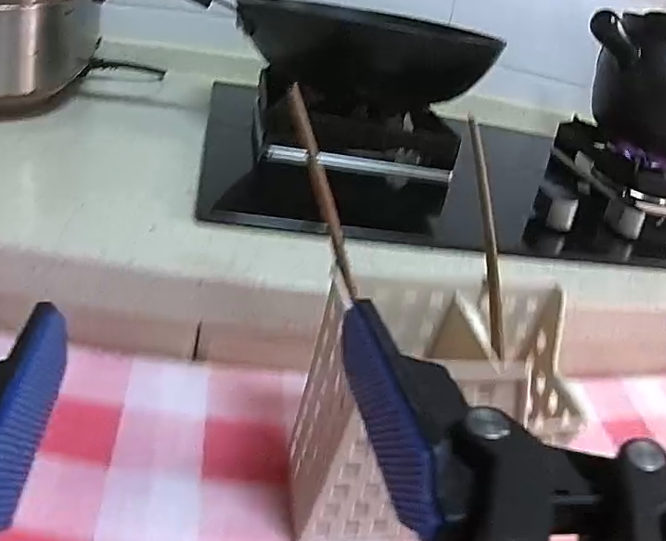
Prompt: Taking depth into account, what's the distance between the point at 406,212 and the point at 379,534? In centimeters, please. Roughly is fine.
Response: Roughly 29 cm.

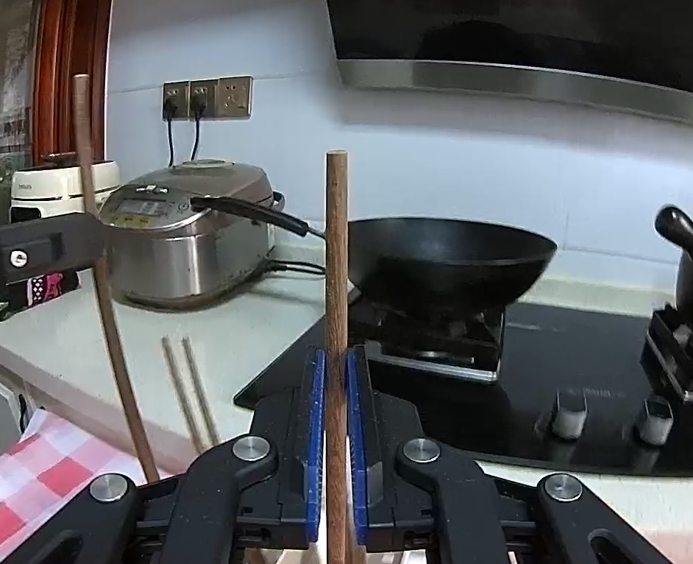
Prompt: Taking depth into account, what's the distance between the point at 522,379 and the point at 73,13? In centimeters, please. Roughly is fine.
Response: Roughly 138 cm.

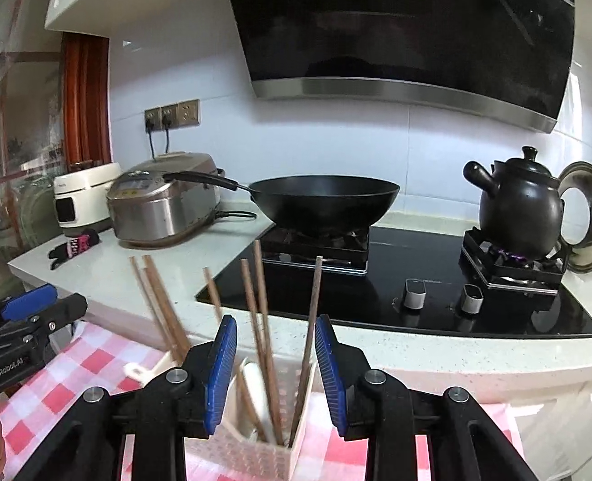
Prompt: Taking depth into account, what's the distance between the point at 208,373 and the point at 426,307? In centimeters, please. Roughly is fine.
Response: Roughly 41 cm.

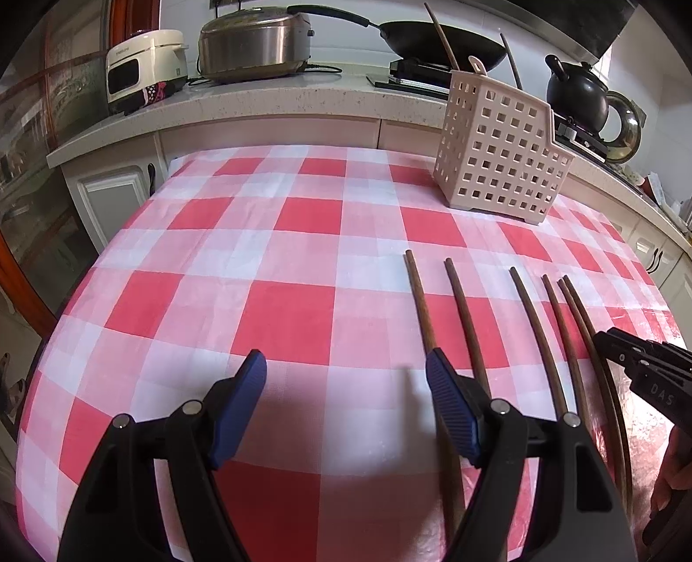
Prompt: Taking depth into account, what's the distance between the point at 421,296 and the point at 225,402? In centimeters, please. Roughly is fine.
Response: Roughly 14 cm.

